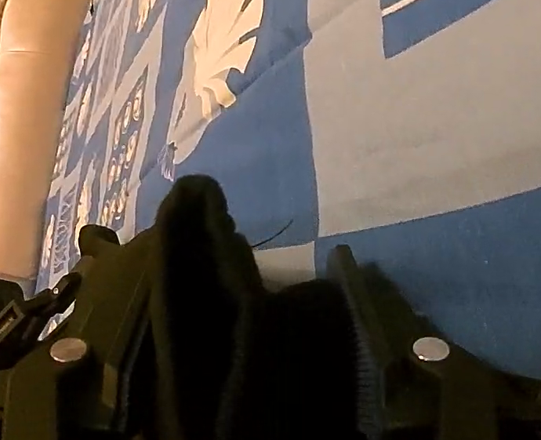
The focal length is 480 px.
How far back from the lens is the bed near (527, 116)?
1. 9.0 centimetres
2. 19.5 centimetres
3. 13.2 centimetres
4. 28.7 centimetres
1

How far back from the lens is point (245, 104)?
1. 33.4 centimetres
2. 21.6 centimetres
2

How far back from the lens is point (194, 55)?
1. 47.6 centimetres
2. 30.1 centimetres
2

How far back from the lens is point (409, 136)?
1. 5.0 centimetres
2. 7.8 centimetres
3. 3.2 centimetres
4. 12.2 centimetres
4

How far back from the lens is point (515, 20)?
1. 3.4 centimetres
2. 2.1 centimetres
3. 9.3 centimetres
4. 5.6 centimetres
3

